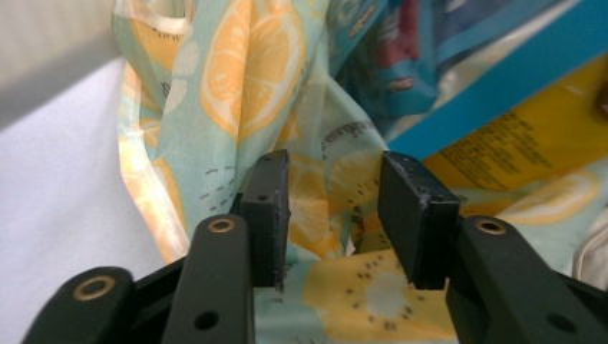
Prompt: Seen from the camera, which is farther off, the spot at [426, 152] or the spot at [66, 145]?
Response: the spot at [66, 145]

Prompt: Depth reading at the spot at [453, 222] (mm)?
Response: around 68 mm

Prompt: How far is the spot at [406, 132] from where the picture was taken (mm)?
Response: around 90 mm

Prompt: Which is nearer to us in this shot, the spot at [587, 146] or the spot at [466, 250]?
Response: the spot at [466, 250]

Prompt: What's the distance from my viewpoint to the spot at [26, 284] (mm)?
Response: around 95 mm

